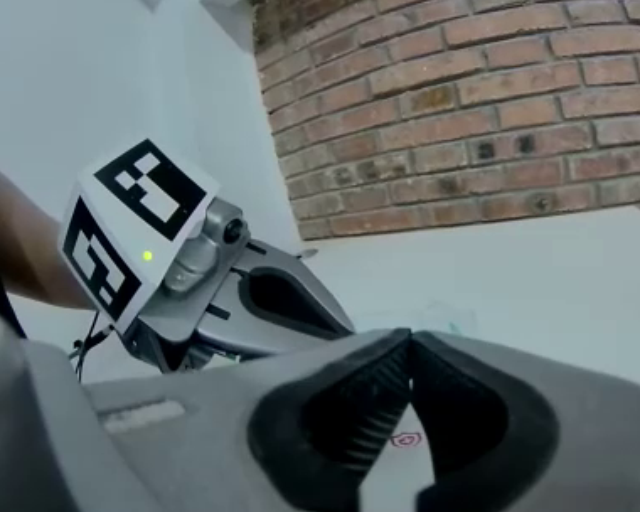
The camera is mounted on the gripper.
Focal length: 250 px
[request] Distance of the point at 234,165 from the lens?
[reply] The point at 234,165 sits about 24.0 inches away.
[request] Farther one, the point at 416,73 or the point at 243,307?
[reply] My answer is the point at 416,73.
[request] How far into the scene is the point at 304,41, counting from the camera?
[reply] The camera is 19.7 inches from the point at 304,41.
[request] Need depth of the point at 383,172 from the camera.
[reply] It's 20.8 inches away.
[request] Let me know the depth of the point at 295,21.
[reply] That's 19.3 inches.
